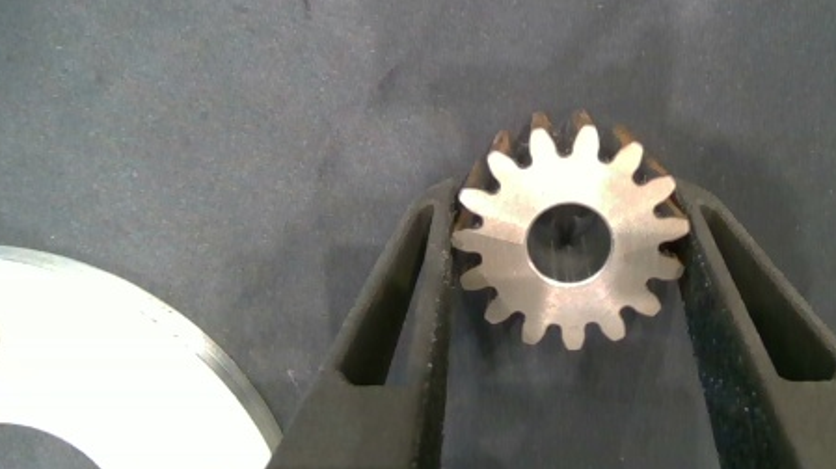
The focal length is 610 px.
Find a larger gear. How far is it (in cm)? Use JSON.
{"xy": [578, 190], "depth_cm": 10.7}
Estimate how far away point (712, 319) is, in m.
0.093
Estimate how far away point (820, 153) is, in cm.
12.4
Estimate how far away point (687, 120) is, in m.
0.123
